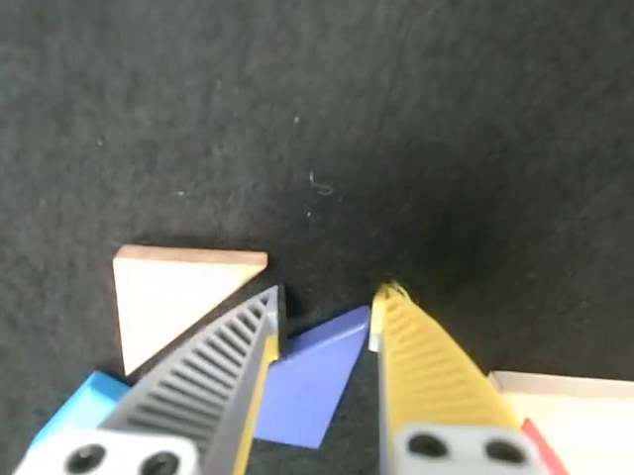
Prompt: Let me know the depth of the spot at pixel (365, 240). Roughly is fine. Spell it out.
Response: Ten centimetres

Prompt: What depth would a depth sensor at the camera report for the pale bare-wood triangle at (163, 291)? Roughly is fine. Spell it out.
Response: Ten centimetres

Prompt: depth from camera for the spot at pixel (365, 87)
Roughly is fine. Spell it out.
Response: Nine centimetres

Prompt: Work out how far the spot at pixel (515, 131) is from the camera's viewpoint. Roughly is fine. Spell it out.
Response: Nine centimetres

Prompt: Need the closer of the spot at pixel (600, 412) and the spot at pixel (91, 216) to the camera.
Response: The spot at pixel (91, 216)

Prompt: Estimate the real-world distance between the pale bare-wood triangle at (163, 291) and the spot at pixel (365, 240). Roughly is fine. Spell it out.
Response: Five centimetres

